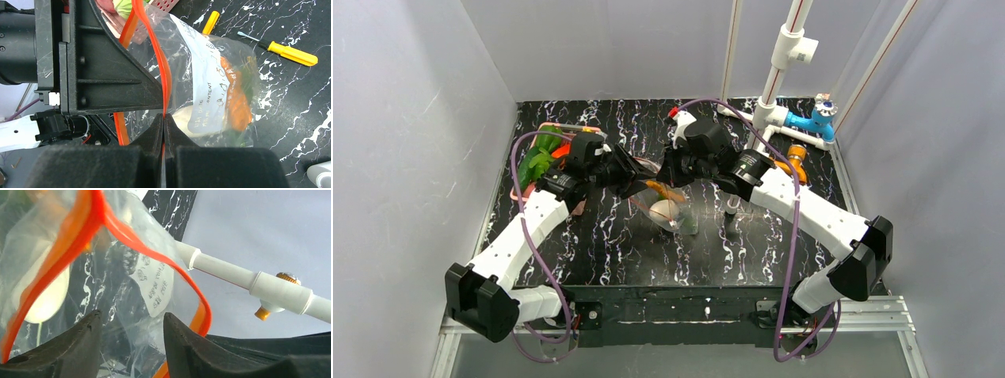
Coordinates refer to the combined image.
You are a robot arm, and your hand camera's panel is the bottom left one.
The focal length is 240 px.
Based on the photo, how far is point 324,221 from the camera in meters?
0.646

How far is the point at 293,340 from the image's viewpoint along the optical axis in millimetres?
164

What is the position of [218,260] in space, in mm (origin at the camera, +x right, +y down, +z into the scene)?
(73, -33, 348)

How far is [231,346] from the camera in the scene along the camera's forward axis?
156 mm

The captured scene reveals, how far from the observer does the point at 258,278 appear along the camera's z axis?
1.072ft

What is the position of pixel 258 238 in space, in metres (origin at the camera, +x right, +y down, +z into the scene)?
(0.262, -0.131, 0.713)

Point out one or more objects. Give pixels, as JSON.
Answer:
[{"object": "long white radish", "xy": [47, 297]}]

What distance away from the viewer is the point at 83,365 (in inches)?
3.71

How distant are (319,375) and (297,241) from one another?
0.728 m

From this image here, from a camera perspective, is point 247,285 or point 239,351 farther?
point 247,285

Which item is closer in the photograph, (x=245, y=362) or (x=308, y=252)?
(x=245, y=362)

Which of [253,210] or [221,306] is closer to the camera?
[253,210]

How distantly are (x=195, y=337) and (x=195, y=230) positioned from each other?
28.24 inches

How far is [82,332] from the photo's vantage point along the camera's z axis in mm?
99

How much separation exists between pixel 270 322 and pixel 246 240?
0.248 meters

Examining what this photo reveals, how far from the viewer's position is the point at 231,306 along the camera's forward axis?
0.765 metres

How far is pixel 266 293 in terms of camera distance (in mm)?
325

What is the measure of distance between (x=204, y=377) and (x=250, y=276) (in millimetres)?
287
